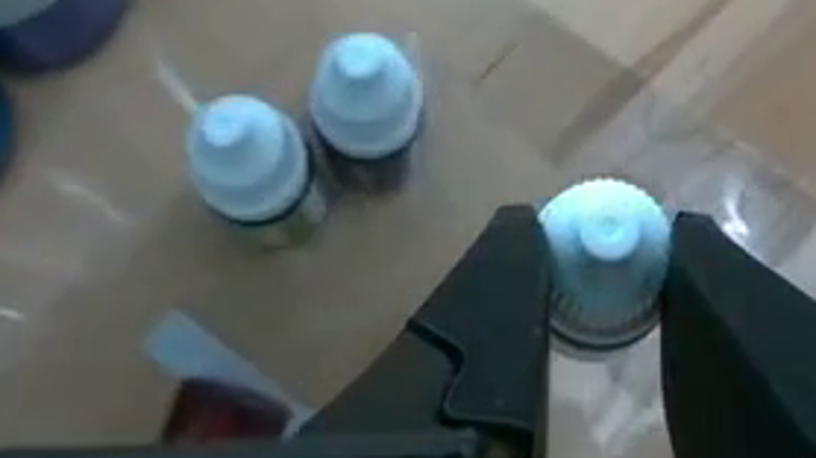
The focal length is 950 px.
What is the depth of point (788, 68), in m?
0.200
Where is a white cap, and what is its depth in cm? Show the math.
Pixel: (603, 218)
Edge pixels: (604, 180), (604, 347)
Size in the image = 347 - 180 = 167 px
Real size ≈ 1.8 cm
Distance = focal length · real size / size in the image = 950 · 1.8 / 167 = 10.2 cm
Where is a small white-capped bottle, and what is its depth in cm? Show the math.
Pixel: (368, 86)
Edge pixels: (309, 101), (421, 123)
Size in the image = √((421 - 309)² + (123 - 101)²) = 114 px
Real size ≈ 1.8 cm
Distance = focal length · real size / size in the image = 950 · 1.8 / 114 = 15.0 cm
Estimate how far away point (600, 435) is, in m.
0.174
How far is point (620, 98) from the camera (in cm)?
19.4
